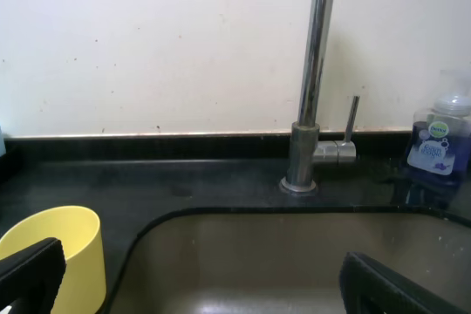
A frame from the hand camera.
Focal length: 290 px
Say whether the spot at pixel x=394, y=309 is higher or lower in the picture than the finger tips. lower
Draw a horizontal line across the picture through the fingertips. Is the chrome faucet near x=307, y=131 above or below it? above
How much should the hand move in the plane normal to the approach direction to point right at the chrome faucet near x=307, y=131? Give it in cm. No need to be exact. right by 13 cm; down by 6 cm
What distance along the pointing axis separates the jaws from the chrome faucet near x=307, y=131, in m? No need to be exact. 0.27 m
